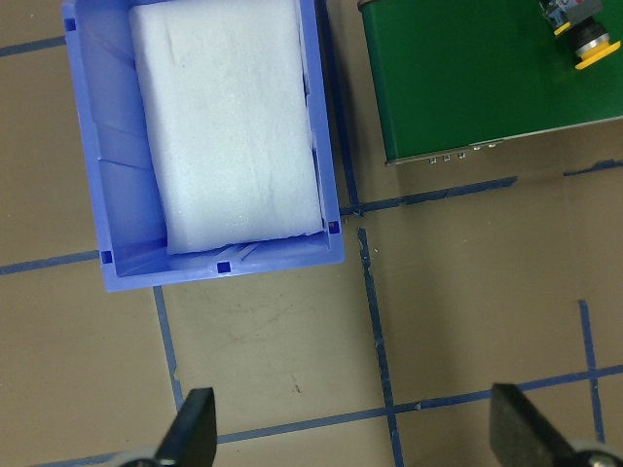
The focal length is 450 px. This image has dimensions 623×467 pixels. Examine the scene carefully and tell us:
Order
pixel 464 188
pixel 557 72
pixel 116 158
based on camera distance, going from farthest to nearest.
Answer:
1. pixel 464 188
2. pixel 557 72
3. pixel 116 158

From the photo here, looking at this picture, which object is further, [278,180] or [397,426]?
[397,426]

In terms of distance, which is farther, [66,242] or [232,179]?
[66,242]

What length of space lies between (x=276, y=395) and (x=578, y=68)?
1.522ft

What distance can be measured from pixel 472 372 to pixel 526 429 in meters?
0.44

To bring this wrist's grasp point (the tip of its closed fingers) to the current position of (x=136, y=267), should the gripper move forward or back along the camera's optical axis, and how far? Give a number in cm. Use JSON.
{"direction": "forward", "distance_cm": 24.9}

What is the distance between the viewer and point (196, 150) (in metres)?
0.47

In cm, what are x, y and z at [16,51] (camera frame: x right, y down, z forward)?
(-33.0, -20.4, 49.6)

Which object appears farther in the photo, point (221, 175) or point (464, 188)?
point (464, 188)

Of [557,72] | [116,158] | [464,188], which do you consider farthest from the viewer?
[464,188]

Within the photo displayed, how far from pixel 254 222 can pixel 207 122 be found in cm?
11.5

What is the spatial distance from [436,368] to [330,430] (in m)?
0.14

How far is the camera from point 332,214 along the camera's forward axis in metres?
0.37

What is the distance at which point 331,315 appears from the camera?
1.701ft

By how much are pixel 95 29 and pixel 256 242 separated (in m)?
0.25

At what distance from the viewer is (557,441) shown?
11.1cm

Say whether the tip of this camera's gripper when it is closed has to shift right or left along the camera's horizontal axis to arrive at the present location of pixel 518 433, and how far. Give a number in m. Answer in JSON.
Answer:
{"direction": "right", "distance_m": 0.044}

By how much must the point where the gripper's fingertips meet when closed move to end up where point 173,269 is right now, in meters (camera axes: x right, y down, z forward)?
(-0.131, -0.028, 0.222)

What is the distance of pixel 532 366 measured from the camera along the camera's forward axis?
1.718 ft

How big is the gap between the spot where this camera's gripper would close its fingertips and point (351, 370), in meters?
0.38

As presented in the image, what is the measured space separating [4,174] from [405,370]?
0.51m

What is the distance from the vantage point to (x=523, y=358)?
0.52 m

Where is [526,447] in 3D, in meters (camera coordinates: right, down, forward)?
(0.056, 0.056, 0.119)

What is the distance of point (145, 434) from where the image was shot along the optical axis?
1.729ft

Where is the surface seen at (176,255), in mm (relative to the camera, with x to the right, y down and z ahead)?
(-146, 21, 480)

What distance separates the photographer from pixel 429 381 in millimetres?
524

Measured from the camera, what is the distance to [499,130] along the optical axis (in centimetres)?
43.5
